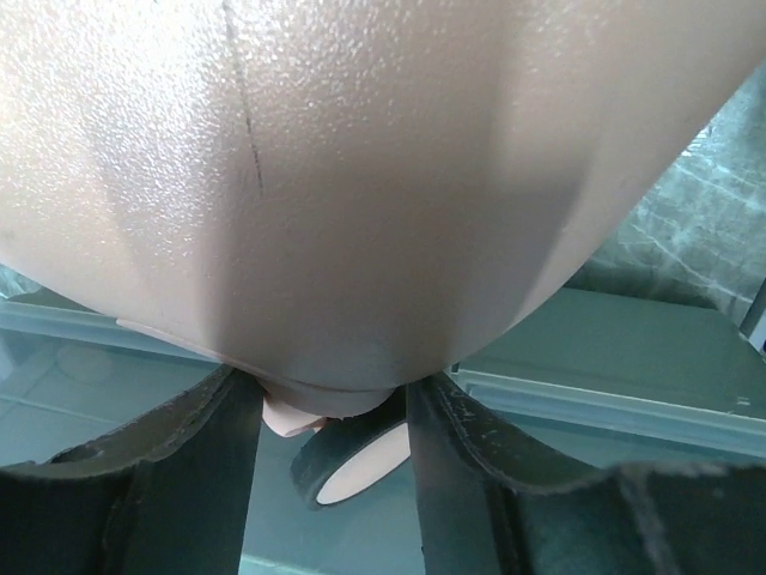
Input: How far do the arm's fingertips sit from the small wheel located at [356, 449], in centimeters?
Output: The small wheel located at [356, 449] is 2.8 cm away.
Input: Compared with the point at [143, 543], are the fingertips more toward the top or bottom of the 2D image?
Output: The fingertips are nearer the top of the 2D image than the point at [143, 543].
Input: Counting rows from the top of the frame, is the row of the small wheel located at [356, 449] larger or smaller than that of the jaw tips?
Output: The row number is larger for the small wheel located at [356, 449].
